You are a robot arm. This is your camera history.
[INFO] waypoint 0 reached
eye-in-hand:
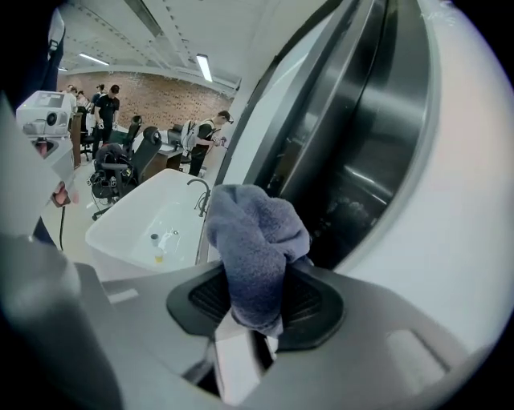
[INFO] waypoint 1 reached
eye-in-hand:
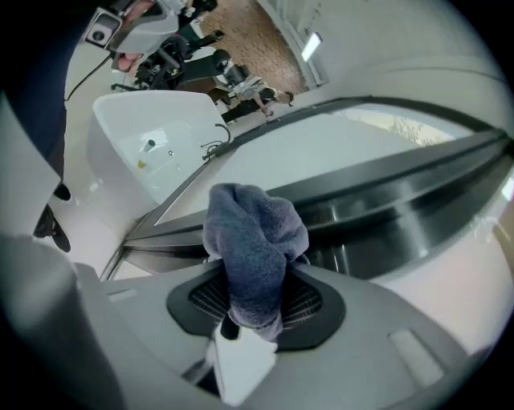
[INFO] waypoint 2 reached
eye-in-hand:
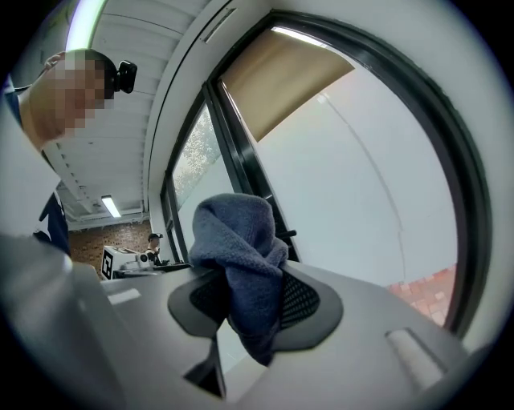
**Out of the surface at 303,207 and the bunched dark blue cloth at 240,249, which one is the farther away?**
It's the surface at 303,207.

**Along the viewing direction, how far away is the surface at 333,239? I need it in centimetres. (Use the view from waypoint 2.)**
The depth is 42.4 cm.

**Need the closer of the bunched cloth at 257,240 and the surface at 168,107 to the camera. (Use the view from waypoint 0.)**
Looks like the bunched cloth at 257,240.

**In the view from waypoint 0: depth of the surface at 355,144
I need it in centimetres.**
The depth is 9.5 cm.

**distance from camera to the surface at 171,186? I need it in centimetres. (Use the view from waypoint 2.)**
It's roughly 169.6 cm from the lens.

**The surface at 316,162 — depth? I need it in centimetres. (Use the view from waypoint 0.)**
11.7 cm from the camera.

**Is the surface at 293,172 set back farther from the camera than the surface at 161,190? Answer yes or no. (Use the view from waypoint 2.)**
no

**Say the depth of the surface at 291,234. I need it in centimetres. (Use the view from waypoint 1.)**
10.2 cm or so.

